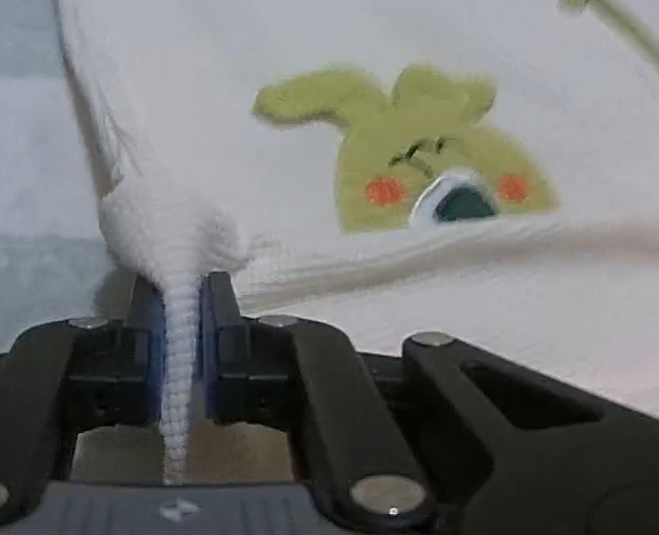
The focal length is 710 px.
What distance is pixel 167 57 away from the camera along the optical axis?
0.242m

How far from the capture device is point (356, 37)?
0.908 ft

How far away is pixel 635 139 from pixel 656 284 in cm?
8.0

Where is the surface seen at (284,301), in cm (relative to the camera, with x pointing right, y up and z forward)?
(-1.2, -0.9, 18.6)

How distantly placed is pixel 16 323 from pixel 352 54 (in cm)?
16.3

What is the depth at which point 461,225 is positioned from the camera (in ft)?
0.688

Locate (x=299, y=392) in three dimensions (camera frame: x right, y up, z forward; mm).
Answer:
(-4, -17, 94)

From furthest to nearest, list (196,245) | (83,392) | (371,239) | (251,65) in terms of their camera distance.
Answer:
1. (251,65)
2. (371,239)
3. (196,245)
4. (83,392)

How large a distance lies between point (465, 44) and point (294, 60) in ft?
0.272

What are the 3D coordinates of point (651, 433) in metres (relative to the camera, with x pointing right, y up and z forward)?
(0.039, -0.021, 0.078)

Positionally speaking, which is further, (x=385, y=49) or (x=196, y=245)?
(x=385, y=49)

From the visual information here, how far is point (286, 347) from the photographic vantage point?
4.26 inches

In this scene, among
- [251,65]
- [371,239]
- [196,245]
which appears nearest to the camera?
[196,245]

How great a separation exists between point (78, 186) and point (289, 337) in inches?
4.97

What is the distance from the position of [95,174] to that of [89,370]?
128mm

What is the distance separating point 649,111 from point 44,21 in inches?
10.48

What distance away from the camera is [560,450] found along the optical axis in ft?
0.248

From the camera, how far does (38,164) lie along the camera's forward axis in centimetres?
20.8

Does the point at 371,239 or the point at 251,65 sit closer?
the point at 371,239

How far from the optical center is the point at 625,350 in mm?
217

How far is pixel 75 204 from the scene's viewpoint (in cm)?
20.3

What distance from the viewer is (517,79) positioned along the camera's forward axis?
0.289 meters

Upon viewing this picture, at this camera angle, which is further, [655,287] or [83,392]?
[655,287]
